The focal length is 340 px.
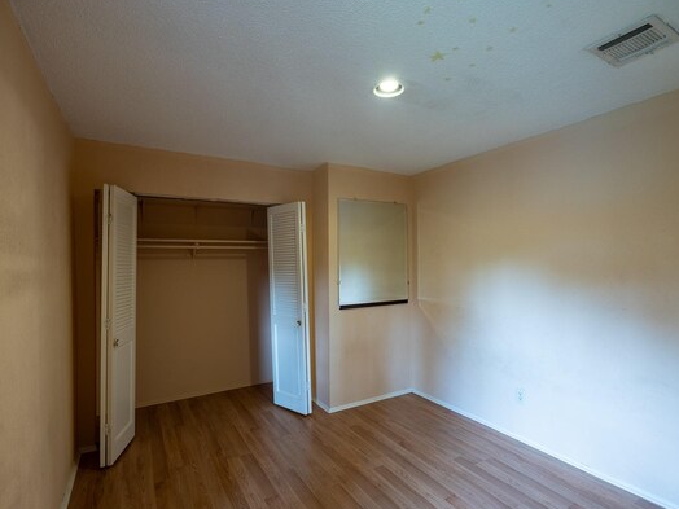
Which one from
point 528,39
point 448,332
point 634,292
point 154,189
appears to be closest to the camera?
point 528,39

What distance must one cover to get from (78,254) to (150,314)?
3.51ft

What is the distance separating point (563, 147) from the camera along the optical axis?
266 cm

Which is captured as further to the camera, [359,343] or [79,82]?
[359,343]

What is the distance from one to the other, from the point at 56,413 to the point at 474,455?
2.91 m

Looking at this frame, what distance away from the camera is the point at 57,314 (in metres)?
2.08

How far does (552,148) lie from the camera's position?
2724 mm

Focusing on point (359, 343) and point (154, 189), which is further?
point (359, 343)

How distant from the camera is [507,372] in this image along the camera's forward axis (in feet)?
9.91

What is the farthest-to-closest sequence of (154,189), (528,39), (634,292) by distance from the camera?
(154,189) > (634,292) > (528,39)

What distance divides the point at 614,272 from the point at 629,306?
23 cm

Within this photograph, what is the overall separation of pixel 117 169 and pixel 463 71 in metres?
2.74

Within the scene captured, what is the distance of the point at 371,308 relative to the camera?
3.75 metres

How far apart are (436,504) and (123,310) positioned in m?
2.65

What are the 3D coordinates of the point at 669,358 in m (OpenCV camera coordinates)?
(2.00, 0.63, 2.13)

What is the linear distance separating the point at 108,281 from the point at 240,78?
1.77 metres

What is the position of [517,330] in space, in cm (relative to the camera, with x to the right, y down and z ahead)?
(151, 65, 295)

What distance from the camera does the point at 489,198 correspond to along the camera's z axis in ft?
10.5

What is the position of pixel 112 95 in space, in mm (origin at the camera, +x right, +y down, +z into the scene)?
(-1372, -957, 2064)

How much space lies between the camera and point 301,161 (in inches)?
135

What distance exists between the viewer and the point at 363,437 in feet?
9.76

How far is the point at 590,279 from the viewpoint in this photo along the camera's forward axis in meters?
2.49

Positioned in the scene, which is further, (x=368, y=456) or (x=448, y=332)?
(x=448, y=332)
